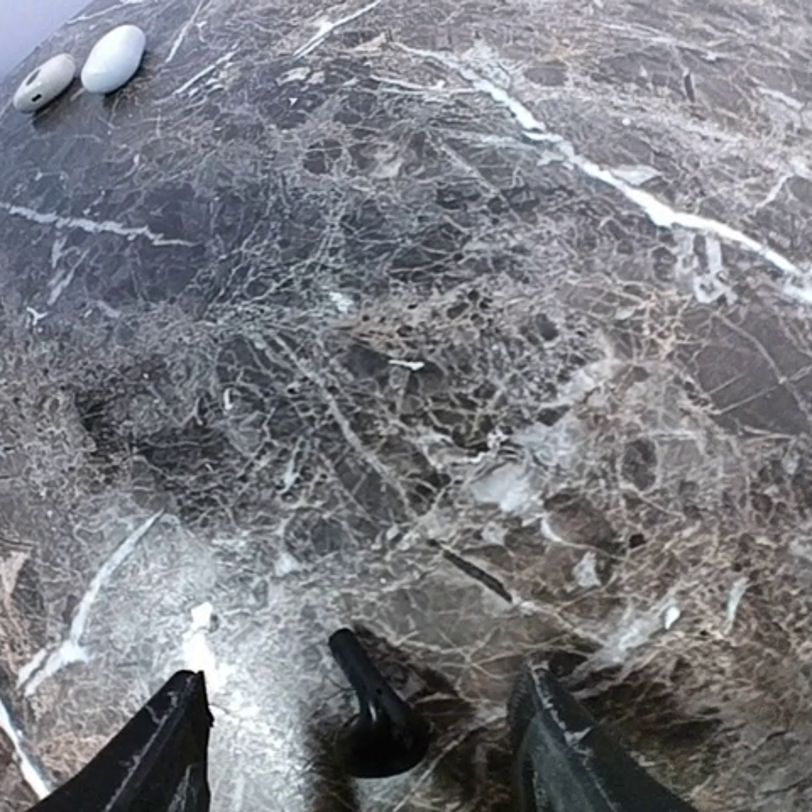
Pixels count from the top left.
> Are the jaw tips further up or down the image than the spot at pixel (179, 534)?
Down
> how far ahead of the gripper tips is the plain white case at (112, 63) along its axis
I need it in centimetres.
28.4 cm
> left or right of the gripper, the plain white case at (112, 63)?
Left
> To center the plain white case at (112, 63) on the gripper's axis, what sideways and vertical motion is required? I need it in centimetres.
Left 14.9 cm / up 15.1 cm
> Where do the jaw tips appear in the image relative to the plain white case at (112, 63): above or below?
Below
